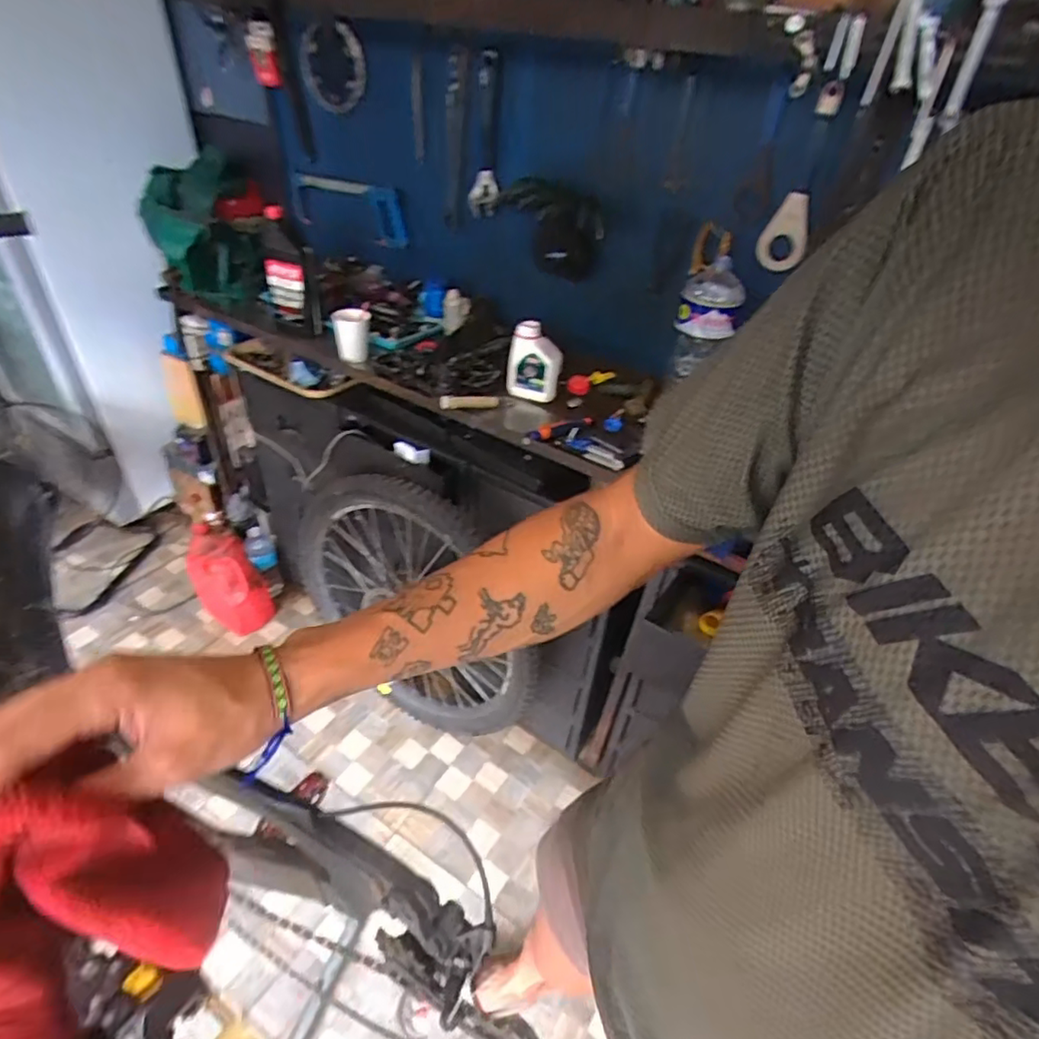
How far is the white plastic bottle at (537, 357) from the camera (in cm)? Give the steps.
Endpoints: (534, 320), (534, 403)
Real size ≈ 16.6 cm
Apparent size = 403 - 320 = 83 px
Focal length ≈ 600 px
Distance = focal length × real size / apparent size = 600 × 16.6 / 83 = 120.0 cm
